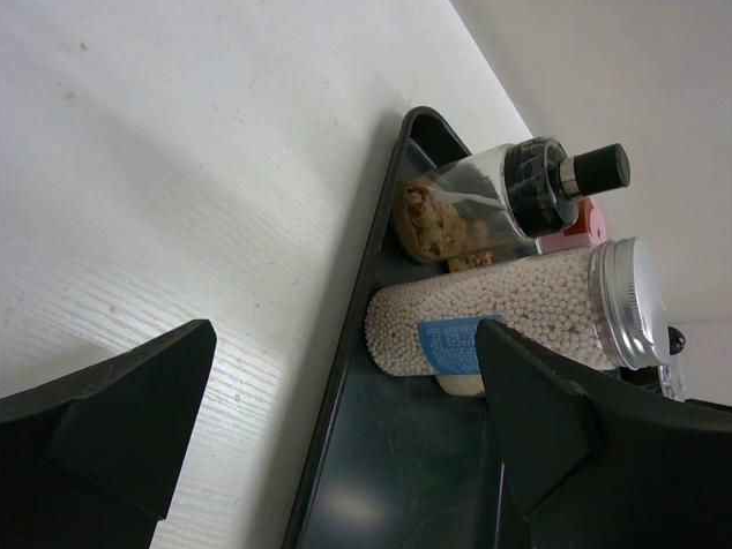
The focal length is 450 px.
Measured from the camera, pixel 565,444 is 0.079 m away.
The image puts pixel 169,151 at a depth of 0.203 m.
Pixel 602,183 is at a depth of 0.249 m.
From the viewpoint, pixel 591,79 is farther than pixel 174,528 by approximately 0.342 m.
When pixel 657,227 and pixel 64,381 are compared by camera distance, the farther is pixel 657,227.
